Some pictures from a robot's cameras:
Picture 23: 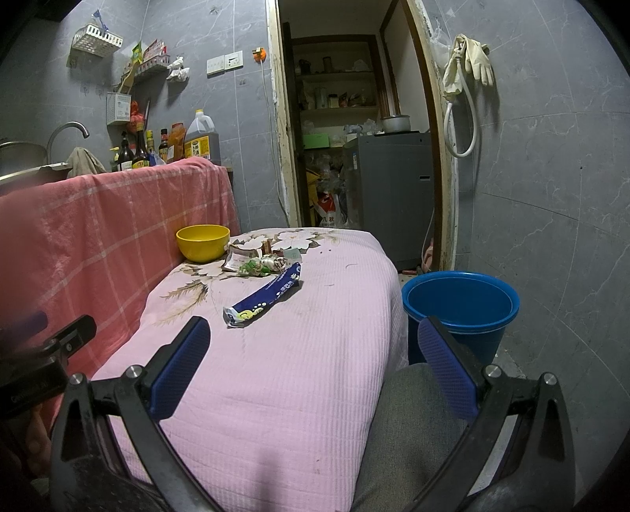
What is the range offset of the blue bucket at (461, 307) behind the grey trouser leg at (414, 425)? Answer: In this image, the blue bucket at (461, 307) is behind the grey trouser leg at (414, 425) by roughly 37.2 centimetres.
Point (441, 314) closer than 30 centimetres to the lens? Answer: nope
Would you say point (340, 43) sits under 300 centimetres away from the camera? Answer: yep
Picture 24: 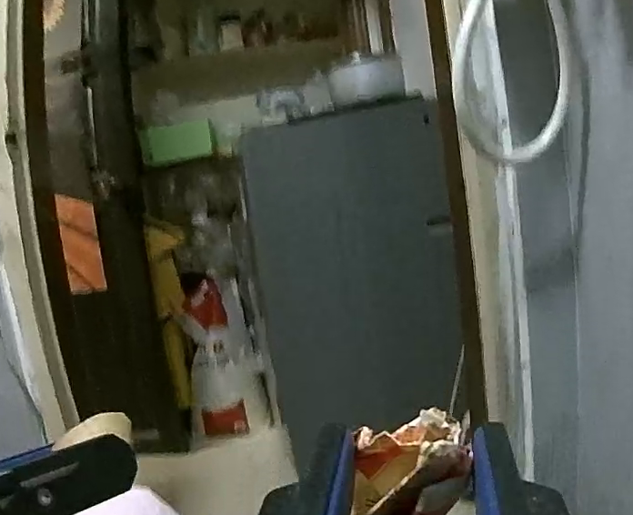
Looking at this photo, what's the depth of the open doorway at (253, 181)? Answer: From where the picture was taken, the open doorway at (253, 181) is about 111.3 centimetres away.
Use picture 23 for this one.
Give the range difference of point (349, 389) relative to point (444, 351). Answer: Along the viewing axis, point (349, 389) lies beyond point (444, 351) by 12.1 centimetres.
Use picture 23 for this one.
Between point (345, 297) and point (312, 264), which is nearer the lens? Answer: Measured from the camera, the closer of point (312, 264) and point (345, 297) is point (345, 297).
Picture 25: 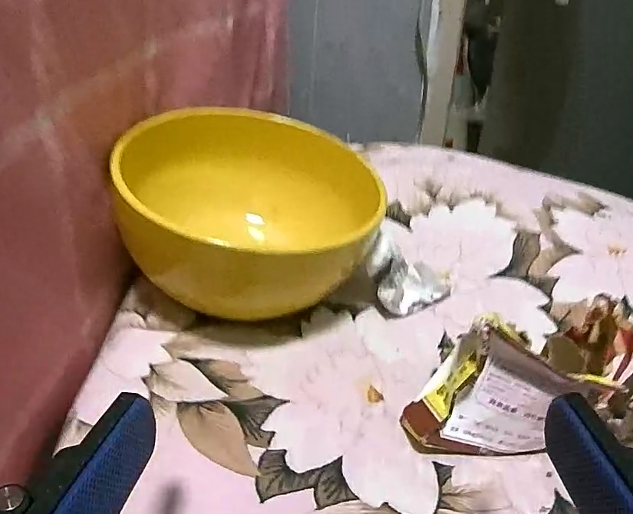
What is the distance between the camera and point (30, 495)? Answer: The range from the camera to point (30, 495) is 6.6 centimetres.
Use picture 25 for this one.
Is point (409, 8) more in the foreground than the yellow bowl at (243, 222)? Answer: nope
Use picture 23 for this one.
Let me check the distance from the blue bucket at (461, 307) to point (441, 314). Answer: The distance of the blue bucket at (461, 307) from point (441, 314) is about 5.8 centimetres.
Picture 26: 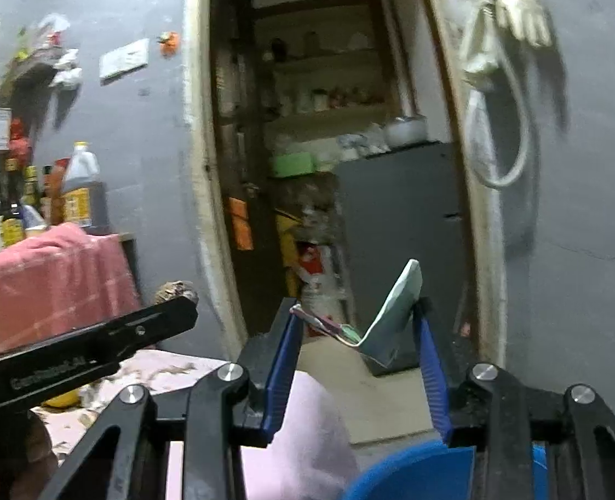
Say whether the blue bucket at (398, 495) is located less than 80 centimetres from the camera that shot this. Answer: yep
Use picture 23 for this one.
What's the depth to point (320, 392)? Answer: From the lens, point (320, 392) is about 19.6 centimetres away.
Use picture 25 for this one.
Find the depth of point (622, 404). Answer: From the lens, point (622, 404) is about 16.7 centimetres away.
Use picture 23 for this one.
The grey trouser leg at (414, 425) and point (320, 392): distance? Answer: The distance from the grey trouser leg at (414, 425) to point (320, 392) is 9.4 centimetres.
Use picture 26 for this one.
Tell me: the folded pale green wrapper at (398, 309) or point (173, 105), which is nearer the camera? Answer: In the comparison between the folded pale green wrapper at (398, 309) and point (173, 105), the closer to the camera is the folded pale green wrapper at (398, 309).
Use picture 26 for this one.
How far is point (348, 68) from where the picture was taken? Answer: From where the picture was taken, point (348, 68) is about 193.0 centimetres away.
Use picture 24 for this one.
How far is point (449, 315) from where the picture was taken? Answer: The depth of point (449, 315) is 119.0 centimetres.
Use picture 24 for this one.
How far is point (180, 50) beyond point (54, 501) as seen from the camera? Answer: The camera's distance to point (180, 50) is greater than its distance to point (54, 501) by 182.5 centimetres.
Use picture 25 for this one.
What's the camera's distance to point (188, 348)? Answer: The distance from the camera to point (188, 348) is 20.8 centimetres.
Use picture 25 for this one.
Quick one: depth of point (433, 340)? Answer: The z-distance from the camera to point (433, 340) is 22.8 centimetres.
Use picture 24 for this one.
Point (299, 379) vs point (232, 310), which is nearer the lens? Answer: Comparing how far point (299, 379) and point (232, 310) are from the camera, the nearer is point (299, 379).
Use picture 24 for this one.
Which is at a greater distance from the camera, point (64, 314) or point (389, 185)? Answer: Of the pair point (64, 314) and point (389, 185), the one farther out is point (389, 185).
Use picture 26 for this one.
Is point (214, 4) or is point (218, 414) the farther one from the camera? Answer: Depth comparison of point (214, 4) and point (218, 414): the farther is point (214, 4).
